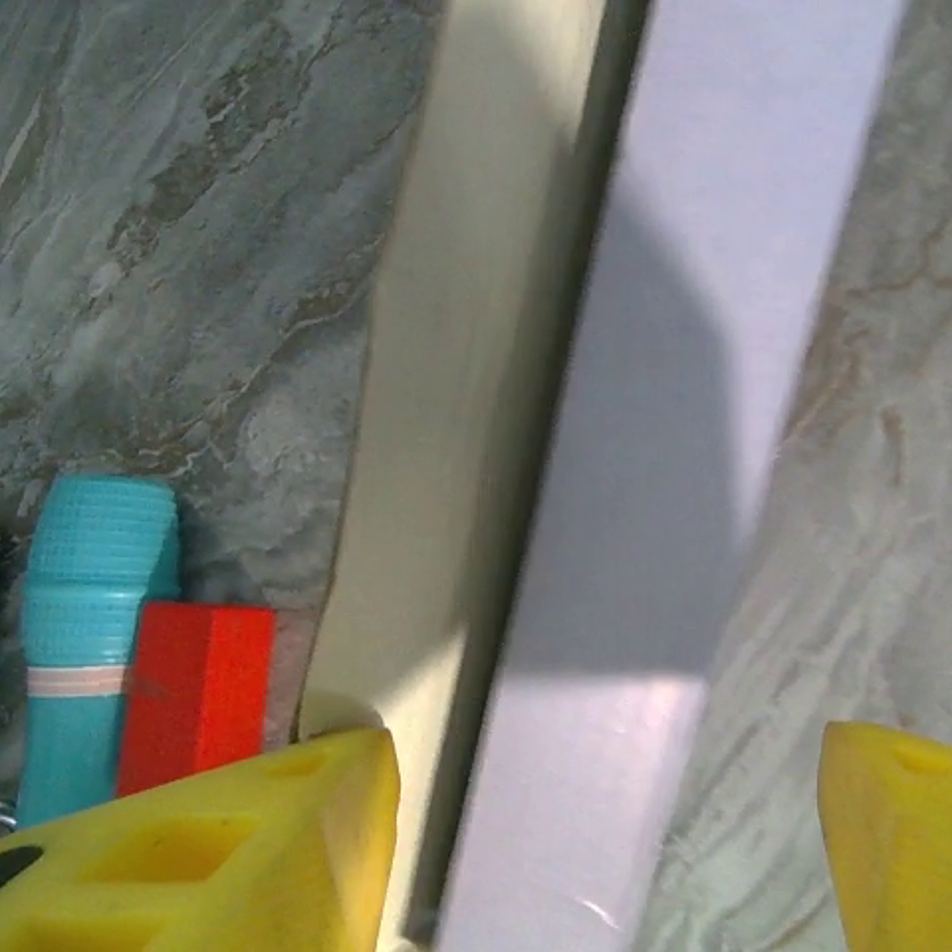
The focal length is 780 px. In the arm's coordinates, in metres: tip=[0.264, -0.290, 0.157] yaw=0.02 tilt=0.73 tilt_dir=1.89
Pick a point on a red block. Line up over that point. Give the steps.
Red block: pixel (197, 695)
Spot straight below the gripper: (731, 714)
Error right in the picture ≈ -0.157 m
Error up in the picture ≈ 0.005 m
Picture right, in the arm's axes = (cos(yaw), sin(yaw)) = (cos(0.02), sin(0.02)) = (1.000, 0.020)
Picture up, in the arm's axes = (-sin(yaw), cos(yaw)) = (-0.020, 1.000)
Move = error right × picture right + error up × picture up = -0.157 × (1.000, 0.020) + 0.005 × (-0.020, 1.000) = (-0.157, 0.002) m
Target = tip + move = (0.264, -0.290) + (-0.157, 0.002) = (0.107, -0.288) m
Length of the move = √((-0.157)² + 0.002²) = 0.157 m
Lined up to begin with (within 0.02 m)? 0.157 ≥ 0.02, so no
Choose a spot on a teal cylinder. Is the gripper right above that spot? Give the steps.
Teal cylinder: pixel (92, 615)
Spot straight below the gripper: (731, 714)
Error right in the picture ≈ -0.190 m
Error up in the picture ≈ 0.029 m
Picture right, in the arm's axes = (cos(yaw), sin(yaw)) = (cos(0.02), sin(0.02)) = (1.000, 0.020)
Picture up, in the arm's axes = (-sin(yaw), cos(yaw)) = (-0.020, 1.000)
Move = error right × picture right + error up × picture up = -0.190 × (1.000, 0.020) + 0.029 × (-0.020, 1.000) = (-0.191, 0.025) m
Target = tip + move = (0.264, -0.290) + (-0.191, 0.025) = (0.073, -0.265) m
Length of the move = √((-0.191)² + 0.025²) = 0.193 m
Lined up (within 0.02 m)? 0.193 ≥ 0.02, so no
